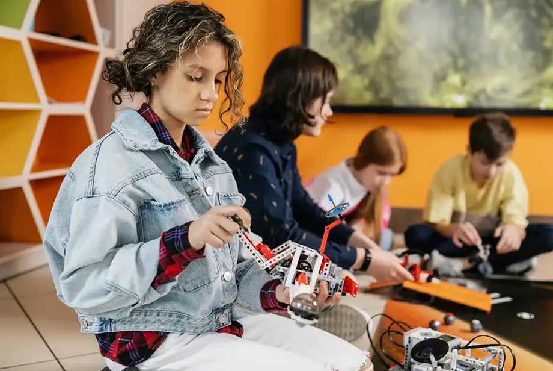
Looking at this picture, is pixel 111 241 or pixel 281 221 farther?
pixel 281 221

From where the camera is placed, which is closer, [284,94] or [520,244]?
[284,94]

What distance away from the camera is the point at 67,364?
1.34 metres

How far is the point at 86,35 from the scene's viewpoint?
2354mm

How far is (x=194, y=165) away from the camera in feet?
3.23

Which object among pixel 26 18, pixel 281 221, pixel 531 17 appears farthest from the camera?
pixel 531 17

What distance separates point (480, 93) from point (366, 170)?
3.23 ft

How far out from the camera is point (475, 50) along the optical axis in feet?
9.14

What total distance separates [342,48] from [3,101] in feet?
5.16

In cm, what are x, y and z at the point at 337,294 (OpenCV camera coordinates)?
(11, 19, 104)

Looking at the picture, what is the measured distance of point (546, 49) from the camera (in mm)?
2752

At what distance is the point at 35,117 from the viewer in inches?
79.8

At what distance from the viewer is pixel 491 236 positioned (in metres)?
2.29

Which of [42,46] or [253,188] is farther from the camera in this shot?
[42,46]

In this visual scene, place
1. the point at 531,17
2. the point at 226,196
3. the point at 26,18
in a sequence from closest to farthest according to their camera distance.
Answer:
the point at 226,196, the point at 26,18, the point at 531,17

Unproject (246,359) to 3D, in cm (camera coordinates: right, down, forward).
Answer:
(-5, 27, 90)

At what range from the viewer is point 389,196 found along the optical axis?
2981 millimetres

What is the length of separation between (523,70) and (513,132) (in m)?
0.71

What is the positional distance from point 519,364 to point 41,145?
2.01 metres

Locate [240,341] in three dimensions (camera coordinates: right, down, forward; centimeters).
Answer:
(-6, 25, 93)

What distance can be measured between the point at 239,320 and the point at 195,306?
0.17 metres

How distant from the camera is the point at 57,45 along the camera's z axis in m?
2.19

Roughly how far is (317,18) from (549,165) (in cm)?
135
